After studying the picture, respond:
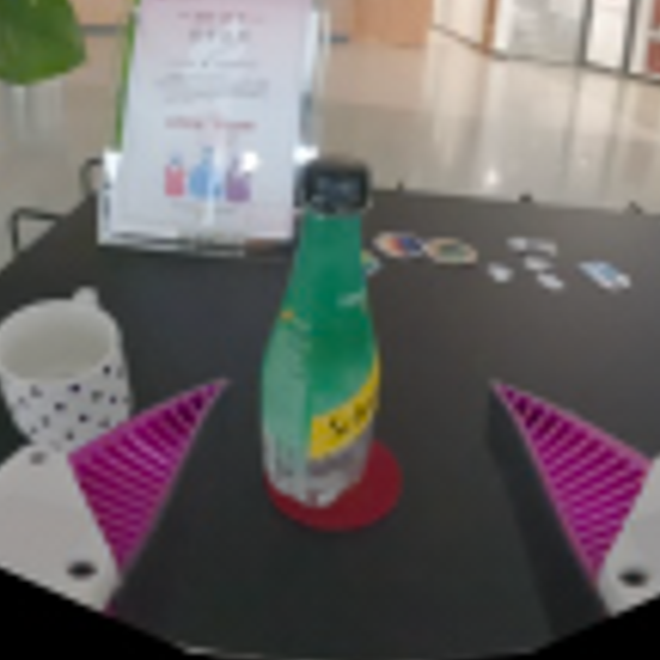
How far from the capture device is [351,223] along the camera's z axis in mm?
232

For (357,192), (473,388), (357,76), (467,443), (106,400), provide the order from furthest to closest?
(357,76), (473,388), (467,443), (106,400), (357,192)

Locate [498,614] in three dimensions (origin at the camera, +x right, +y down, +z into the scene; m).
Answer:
(0.088, 0.169, 0.260)

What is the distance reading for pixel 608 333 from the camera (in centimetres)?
49.7

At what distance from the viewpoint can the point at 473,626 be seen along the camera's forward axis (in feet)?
0.83

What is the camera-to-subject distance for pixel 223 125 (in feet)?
1.76

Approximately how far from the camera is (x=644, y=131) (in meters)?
3.59

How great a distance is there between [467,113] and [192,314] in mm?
3685

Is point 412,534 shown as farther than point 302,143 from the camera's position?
No

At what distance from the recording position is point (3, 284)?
0.48 m

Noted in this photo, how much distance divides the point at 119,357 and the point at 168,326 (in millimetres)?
155

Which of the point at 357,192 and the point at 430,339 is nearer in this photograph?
the point at 357,192

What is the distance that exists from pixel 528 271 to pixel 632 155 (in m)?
3.09

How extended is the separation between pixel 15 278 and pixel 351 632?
0.46 m

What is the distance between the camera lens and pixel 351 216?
0.752 feet

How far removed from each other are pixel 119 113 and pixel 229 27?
159 millimetres

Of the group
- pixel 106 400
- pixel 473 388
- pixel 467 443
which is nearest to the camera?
pixel 106 400

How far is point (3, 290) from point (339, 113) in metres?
3.20

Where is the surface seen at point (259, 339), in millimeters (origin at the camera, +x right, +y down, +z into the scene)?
(-61, 10, 467)

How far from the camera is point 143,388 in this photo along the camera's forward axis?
398 mm

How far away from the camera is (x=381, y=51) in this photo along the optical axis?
5976 millimetres

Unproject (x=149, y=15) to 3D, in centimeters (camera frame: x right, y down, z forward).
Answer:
(-21.2, -33.9, 50.1)

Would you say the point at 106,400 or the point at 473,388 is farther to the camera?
the point at 473,388
